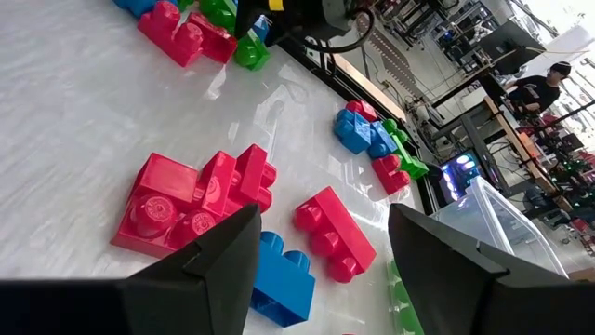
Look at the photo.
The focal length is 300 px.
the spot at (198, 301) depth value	5 centimeters.
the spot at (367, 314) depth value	33 centimeters.
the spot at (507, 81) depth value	334 centimeters.
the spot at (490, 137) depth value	341 centimeters.
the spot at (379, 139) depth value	53 centimeters.
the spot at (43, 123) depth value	22 centimeters.
